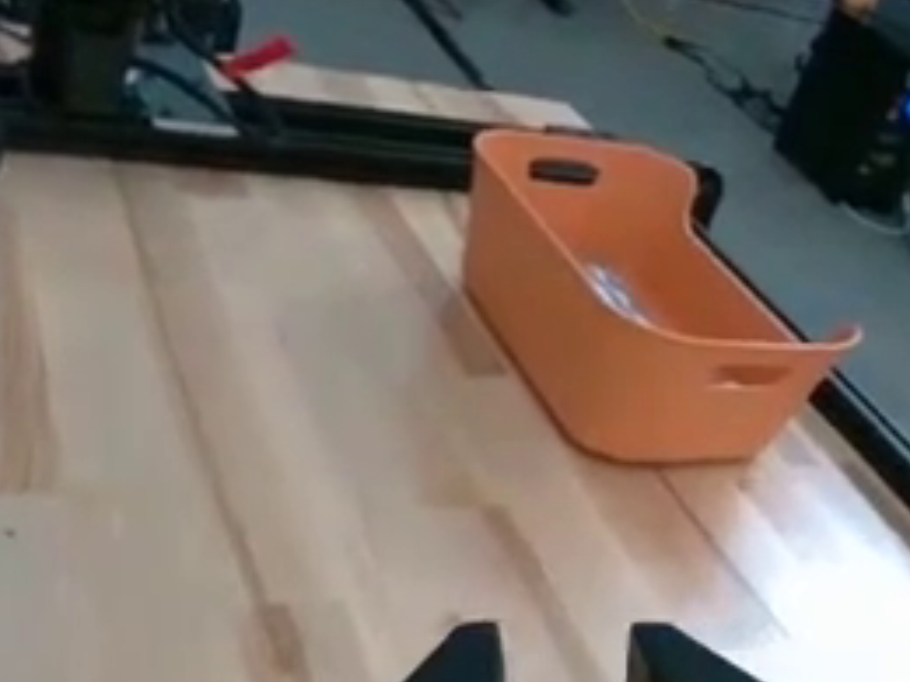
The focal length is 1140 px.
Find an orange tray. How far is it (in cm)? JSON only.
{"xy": [670, 372], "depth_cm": 49.4}
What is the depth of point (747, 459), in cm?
57.3
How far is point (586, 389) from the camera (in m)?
0.52
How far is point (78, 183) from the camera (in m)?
0.60
